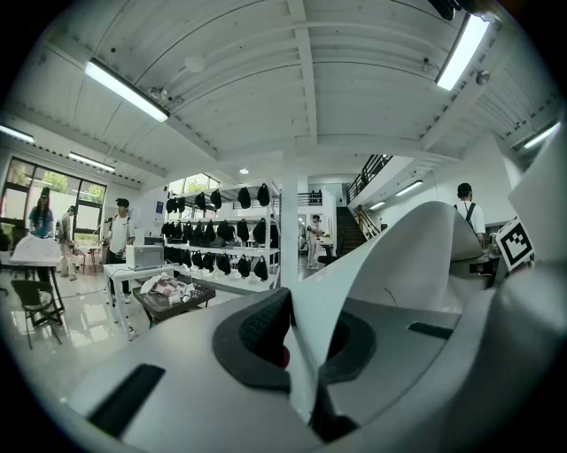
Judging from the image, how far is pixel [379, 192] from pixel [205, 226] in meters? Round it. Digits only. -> 4.9
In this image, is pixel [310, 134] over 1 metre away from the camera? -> Yes
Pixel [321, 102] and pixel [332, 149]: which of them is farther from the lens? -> pixel [332, 149]
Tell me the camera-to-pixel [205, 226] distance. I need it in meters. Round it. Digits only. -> 1.7
